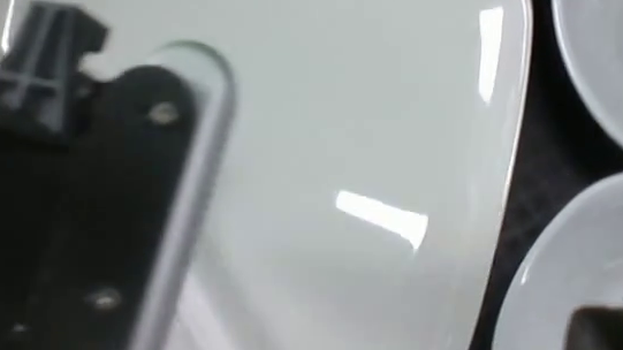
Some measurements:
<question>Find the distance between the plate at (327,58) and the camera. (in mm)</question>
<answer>Approx. 452 mm.</answer>
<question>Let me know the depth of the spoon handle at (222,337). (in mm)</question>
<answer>Approx. 420 mm.</answer>
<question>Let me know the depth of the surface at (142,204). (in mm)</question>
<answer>Approx. 232 mm.</answer>
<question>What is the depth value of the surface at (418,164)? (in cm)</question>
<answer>Approx. 43.7 cm.</answer>
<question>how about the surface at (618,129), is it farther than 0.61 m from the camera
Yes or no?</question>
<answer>No.</answer>
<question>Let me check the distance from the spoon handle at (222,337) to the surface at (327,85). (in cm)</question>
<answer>Approx. 11.6 cm.</answer>
